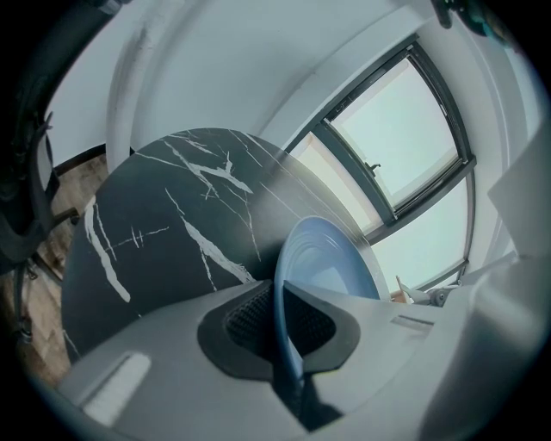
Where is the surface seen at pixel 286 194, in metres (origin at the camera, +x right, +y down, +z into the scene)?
(0.022, -0.046, 0.247)

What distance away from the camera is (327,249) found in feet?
0.650

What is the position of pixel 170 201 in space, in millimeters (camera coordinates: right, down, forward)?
(-90, -14, 95)

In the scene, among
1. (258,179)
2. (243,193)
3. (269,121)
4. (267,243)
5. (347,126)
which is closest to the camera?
(267,243)

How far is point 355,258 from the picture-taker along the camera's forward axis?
219 mm

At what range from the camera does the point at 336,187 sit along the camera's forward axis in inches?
32.44

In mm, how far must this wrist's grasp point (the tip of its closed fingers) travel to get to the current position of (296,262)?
38

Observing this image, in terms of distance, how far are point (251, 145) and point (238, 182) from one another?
0.167m

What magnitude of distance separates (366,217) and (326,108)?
31.33 inches

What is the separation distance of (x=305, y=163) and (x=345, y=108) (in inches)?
16.16

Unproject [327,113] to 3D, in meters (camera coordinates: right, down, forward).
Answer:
(0.268, -0.531, 0.525)

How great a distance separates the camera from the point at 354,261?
217 millimetres

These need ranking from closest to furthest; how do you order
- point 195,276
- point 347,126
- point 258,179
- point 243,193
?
point 195,276 < point 243,193 < point 258,179 < point 347,126

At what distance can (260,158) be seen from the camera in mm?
269

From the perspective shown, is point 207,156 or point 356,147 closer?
point 207,156

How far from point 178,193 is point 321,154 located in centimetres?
81.4

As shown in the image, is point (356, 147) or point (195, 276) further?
point (356, 147)

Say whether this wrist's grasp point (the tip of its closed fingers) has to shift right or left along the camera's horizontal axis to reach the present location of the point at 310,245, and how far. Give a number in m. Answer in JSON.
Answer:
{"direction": "right", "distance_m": 0.039}

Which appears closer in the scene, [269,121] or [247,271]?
[247,271]

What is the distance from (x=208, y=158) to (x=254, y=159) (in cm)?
10.8

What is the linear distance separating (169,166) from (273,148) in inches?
13.28

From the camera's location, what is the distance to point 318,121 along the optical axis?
0.561 metres

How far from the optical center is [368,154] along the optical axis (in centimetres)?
66.7

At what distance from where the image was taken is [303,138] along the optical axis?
2.114 ft

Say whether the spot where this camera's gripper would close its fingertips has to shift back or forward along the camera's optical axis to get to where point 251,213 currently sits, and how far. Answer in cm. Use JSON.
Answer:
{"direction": "forward", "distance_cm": 4.6}

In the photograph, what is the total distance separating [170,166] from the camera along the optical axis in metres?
0.112

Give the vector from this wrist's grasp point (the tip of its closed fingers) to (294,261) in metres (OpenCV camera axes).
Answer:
(0.014, -0.004, 0.032)
